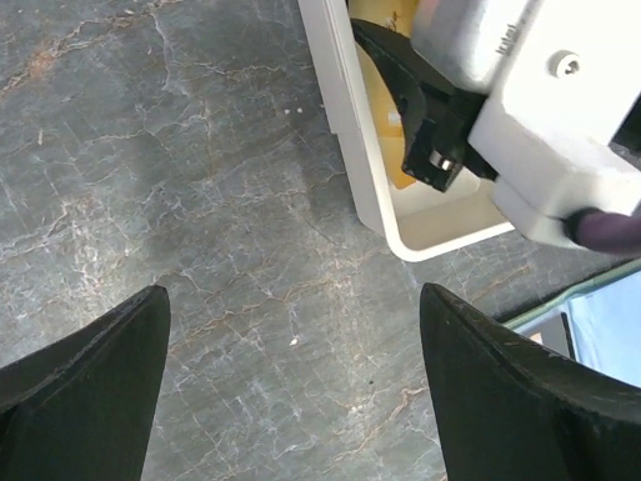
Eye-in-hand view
Of the two, pixel (x=211, y=96) and pixel (x=126, y=324), the farther is pixel (x=211, y=96).
